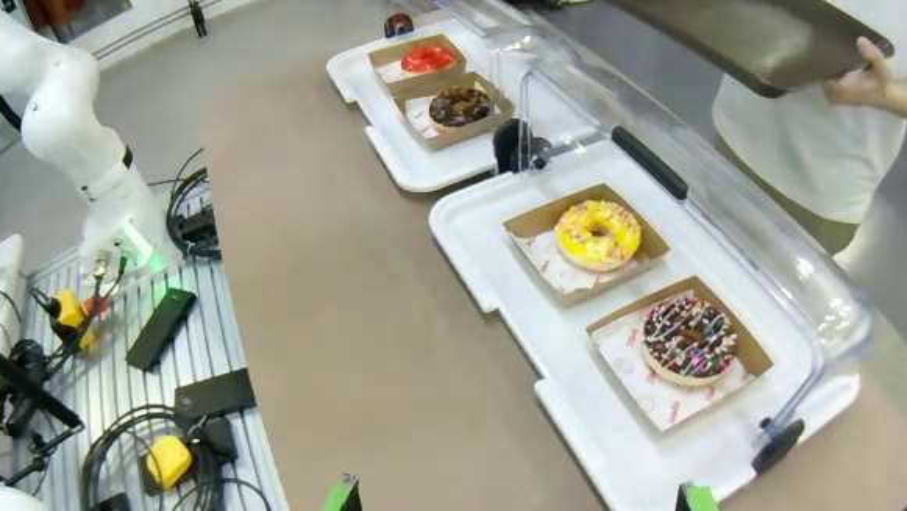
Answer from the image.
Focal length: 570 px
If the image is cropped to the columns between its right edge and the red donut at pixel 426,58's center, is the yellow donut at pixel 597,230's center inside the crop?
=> Yes.
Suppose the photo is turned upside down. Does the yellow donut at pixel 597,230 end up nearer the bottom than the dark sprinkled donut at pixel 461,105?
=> No.
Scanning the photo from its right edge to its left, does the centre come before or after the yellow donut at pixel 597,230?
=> After.
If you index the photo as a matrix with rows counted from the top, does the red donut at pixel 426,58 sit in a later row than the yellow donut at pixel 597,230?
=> No.
